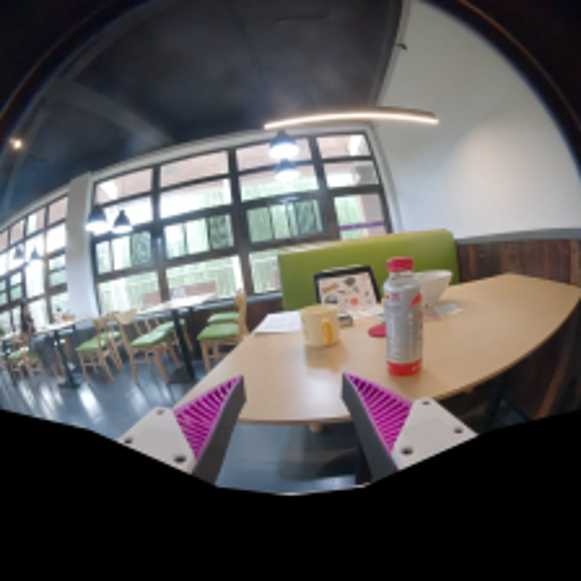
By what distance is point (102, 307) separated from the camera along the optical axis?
288.5 centimetres

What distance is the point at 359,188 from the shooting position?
304.0 cm

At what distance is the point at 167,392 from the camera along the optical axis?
188.5cm

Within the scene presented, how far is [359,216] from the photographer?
312.3 centimetres

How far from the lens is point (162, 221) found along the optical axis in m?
2.97

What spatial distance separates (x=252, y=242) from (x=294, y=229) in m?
0.63

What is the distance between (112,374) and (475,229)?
4344 mm

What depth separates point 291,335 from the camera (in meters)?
0.62

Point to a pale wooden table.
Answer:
[494,325]

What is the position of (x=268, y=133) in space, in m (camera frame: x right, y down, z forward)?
(-0.350, -2.321, 2.783)

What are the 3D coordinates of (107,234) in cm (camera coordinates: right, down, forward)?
(-312.5, -92.4, 277.3)

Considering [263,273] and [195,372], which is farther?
[263,273]

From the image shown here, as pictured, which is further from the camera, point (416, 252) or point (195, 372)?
point (195, 372)

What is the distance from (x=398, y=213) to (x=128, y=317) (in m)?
3.56

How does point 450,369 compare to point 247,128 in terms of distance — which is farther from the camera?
point 247,128

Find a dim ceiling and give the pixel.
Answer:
(182,66)

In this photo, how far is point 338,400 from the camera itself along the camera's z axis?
274 mm

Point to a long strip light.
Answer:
(351, 118)

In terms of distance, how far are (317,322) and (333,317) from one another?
40mm

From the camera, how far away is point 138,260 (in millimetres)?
2980
